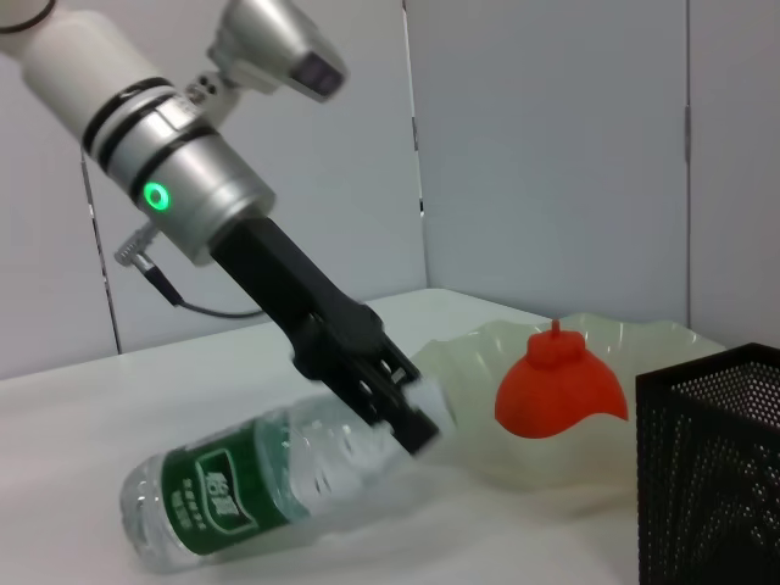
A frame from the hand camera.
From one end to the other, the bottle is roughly 145 millimeters.
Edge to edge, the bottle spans 54 millimeters.
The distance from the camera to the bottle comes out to 363 millimeters.
